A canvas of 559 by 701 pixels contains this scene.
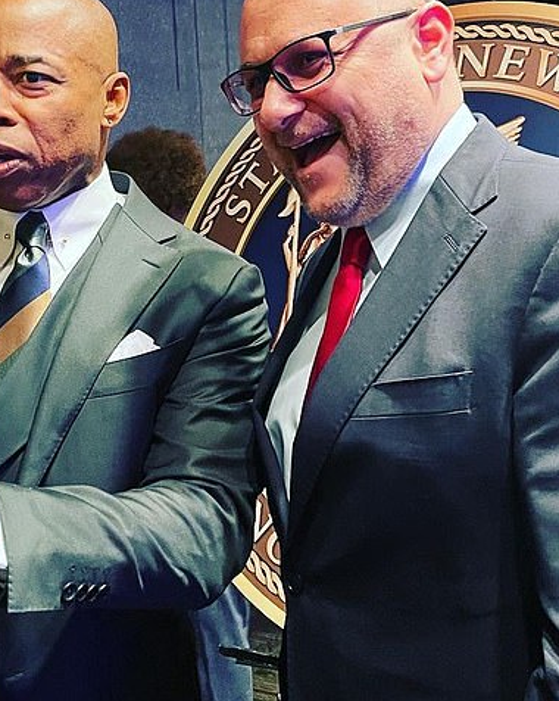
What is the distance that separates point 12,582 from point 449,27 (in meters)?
0.81

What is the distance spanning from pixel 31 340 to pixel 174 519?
0.95ft

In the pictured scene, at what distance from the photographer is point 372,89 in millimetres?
1172

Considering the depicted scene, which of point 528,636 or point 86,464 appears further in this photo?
point 86,464

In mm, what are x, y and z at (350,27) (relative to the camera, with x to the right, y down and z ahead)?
(80, -363, 1164)

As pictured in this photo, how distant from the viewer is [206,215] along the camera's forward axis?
2.34 m

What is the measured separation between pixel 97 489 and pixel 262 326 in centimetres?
37

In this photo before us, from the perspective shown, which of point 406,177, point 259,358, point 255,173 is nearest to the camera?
point 406,177

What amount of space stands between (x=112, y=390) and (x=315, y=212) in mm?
340

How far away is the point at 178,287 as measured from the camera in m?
1.36

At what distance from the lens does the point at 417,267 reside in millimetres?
1093

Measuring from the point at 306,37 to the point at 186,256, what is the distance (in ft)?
1.15

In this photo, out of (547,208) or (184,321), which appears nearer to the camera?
(547,208)

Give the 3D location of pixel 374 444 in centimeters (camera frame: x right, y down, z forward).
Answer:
(10, 10, 107)

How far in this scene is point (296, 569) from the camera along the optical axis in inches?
47.5

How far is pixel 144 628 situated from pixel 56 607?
29 cm

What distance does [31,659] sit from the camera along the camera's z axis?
127 cm

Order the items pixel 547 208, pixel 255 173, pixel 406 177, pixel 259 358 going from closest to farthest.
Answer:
pixel 547 208
pixel 406 177
pixel 259 358
pixel 255 173

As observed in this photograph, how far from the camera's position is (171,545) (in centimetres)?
123

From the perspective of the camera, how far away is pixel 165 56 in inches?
264

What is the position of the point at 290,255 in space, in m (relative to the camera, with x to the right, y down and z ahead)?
(0.02, -0.21, 2.25)

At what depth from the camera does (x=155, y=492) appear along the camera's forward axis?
1262 millimetres

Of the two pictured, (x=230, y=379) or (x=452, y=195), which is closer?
(x=452, y=195)
